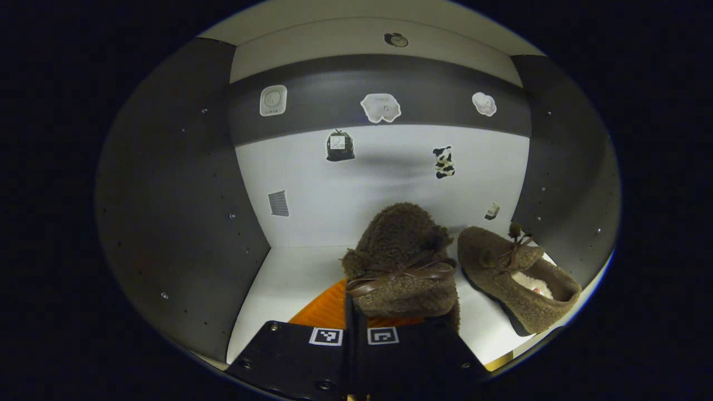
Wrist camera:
Guess how far the white shelf at column 296, row 279 is from the lens. No need to be exact. 22 centimetres
Tell me: the point at column 501, row 142 or the point at column 465, row 91, which is nearer the camera? the point at column 465, row 91
When you look at this picture and think about how far things are from the camera, which would you say is nearer, the point at column 291, row 305 or the point at column 491, row 161? the point at column 291, row 305
